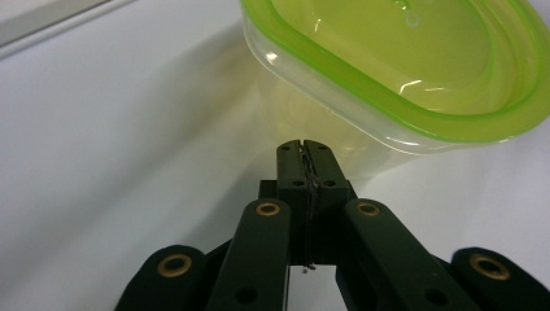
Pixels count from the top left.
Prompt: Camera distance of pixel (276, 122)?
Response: about 0.131 meters

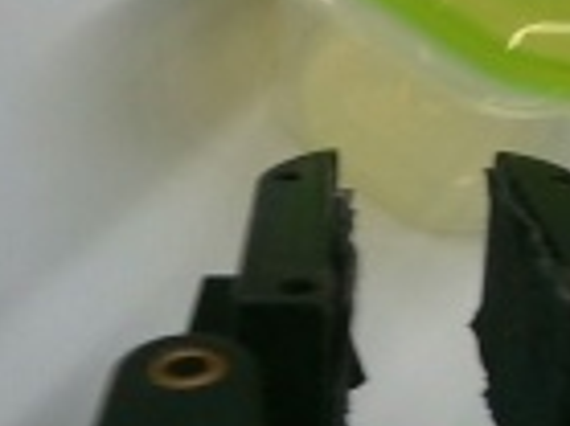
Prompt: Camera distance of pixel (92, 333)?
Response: about 0.163 meters

